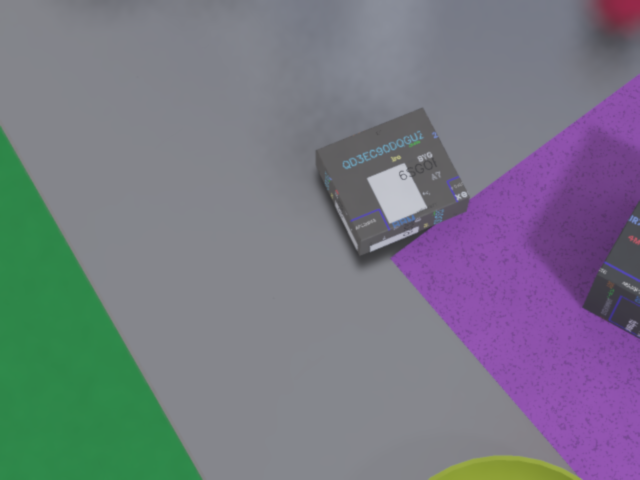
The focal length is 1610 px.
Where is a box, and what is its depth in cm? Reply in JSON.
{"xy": [391, 181], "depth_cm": 110.5}
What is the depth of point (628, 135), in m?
1.15
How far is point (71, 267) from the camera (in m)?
1.87
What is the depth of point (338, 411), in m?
1.07
